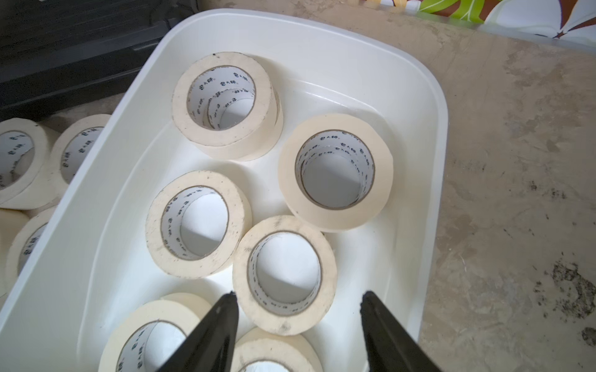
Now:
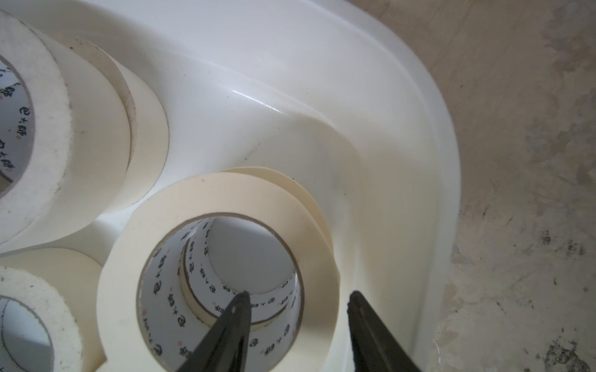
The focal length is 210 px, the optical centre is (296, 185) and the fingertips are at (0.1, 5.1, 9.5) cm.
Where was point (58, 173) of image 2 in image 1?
[264, 112]
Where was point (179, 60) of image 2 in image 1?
[292, 83]
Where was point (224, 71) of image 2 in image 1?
[315, 86]
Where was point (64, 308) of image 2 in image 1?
[236, 194]
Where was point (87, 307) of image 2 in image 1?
[246, 197]
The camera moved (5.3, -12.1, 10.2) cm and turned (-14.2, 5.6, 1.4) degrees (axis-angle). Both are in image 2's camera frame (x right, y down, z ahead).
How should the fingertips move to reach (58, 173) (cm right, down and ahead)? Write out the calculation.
Match in image 1: (264, 112)
Lens distortion: small
Without the rotation = (264, 112) rotated by (14.2, -5.6, -1.4) degrees = (234, 45)
Disparity in x = 234 - 58 = 176 px
Pixels from centre = 234 - 296 = -62 px
Depth = (focal length * move right - pixels from centre * move ahead) / disparity = (210 * 5.3 - (-62) * 10.2) / 176 = (1113 - (-632.4)) / 176 = 1745.4 / 176 = 9.9 cm
Right of the camera = (x - centre x) * depth / focal length = (58 - 296) * 9.9 / 210 = -11.2 cm
Down from the camera = (y - centre y) * depth / focal length = (173 - 185) * 9.9 / 210 = -0.6 cm
Offset = (right, down, depth) - fingertips = (-11.2, -0.6, 9.9) - (0.1, 5.1, 9.5) = (-11.3, -5.7, 0.4) cm
Would the fingertips close on that exact spot? no
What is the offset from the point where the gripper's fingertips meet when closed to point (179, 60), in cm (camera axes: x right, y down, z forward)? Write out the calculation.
Match in image 1: (292, 83)
Lens distortion: small
Without the rotation = (292, 83) rotated by (14.2, -5.6, -1.4) degrees = (265, 7)
Disparity in x = 265 - 179 = 86 px
Pixels from centre = 265 - 296 = -31 px
Depth = (focal length * move right - pixels from centre * move ahead) / disparity = (210 * 5.3 - (-31) * 10.2) / 86 = (1113 - (-316.2)) / 86 = 1429.2 / 86 = 16.6 cm
Right of the camera: about -9.3 cm
Down from the camera: about -9.3 cm
Offset = (right, down, depth) - fingertips = (-9.3, -9.3, 16.6) - (0.1, 5.1, 9.5) = (-9.4, -14.4, 7.1) cm
Would the fingertips close on that exact spot? no
